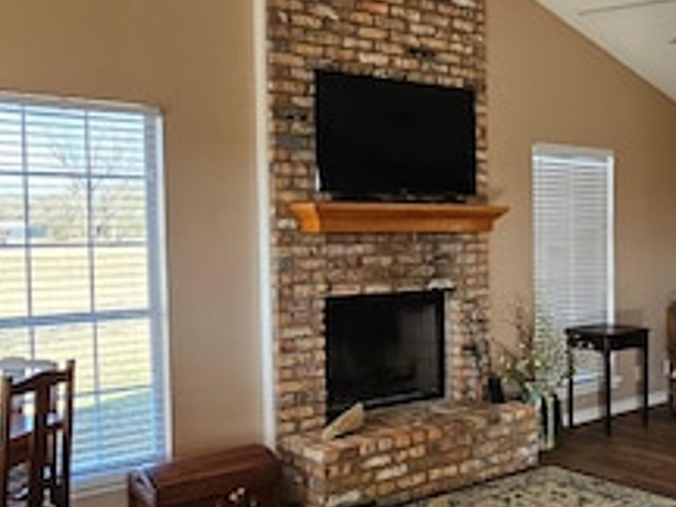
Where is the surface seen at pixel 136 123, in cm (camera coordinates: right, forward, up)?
(-93, 434, 62)

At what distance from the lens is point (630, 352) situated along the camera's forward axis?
247 inches

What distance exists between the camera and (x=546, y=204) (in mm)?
5856

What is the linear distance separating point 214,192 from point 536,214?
94.2 inches

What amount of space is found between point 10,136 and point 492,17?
3033 millimetres

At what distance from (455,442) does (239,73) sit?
2285 mm

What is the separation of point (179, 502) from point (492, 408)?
6.06ft

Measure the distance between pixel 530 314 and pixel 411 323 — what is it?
1075 millimetres

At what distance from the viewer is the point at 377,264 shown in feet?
16.2

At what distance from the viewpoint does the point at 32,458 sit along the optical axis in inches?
121

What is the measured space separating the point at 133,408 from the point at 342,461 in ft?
3.46

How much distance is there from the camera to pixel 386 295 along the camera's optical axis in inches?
197

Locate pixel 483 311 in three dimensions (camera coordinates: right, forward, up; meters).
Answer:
(0.94, 5.32, -0.37)

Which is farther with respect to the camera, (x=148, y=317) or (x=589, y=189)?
(x=589, y=189)

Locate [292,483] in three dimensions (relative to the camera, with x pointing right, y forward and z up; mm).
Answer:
(-203, 4482, -1184)

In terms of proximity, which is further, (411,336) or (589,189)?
(589,189)

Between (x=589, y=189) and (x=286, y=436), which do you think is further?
(x=589, y=189)

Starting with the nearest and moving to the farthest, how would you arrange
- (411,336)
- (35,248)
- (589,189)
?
(35,248)
(411,336)
(589,189)

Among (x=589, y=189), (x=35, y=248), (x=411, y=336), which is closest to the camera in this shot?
(x=35, y=248)

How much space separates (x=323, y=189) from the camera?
15.3ft

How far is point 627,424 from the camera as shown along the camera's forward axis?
19.4 feet

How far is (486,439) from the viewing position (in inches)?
188

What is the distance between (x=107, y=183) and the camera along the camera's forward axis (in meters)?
4.28
